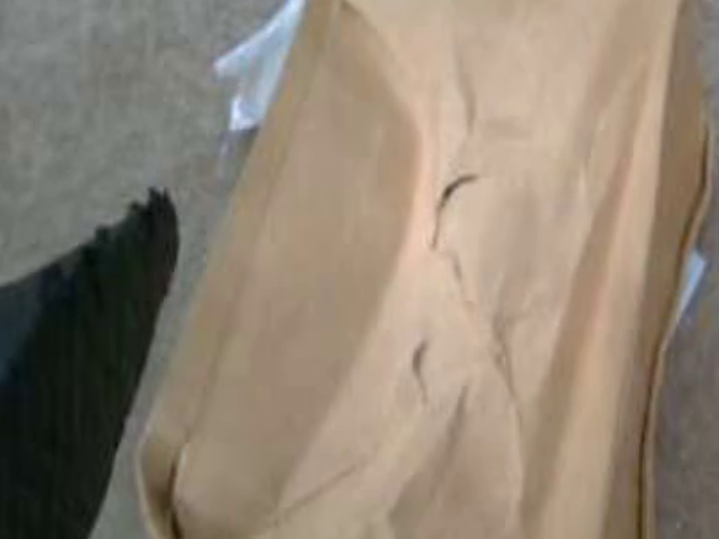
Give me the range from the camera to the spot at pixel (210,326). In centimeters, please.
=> ~18.1 cm
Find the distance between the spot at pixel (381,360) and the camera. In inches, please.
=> ~7.0 in
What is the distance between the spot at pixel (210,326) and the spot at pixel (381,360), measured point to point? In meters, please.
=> ~0.035 m
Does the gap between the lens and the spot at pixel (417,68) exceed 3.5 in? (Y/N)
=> Y
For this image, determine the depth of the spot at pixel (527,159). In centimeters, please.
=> ~18.2 cm
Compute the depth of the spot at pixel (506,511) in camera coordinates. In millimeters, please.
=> ~160 mm
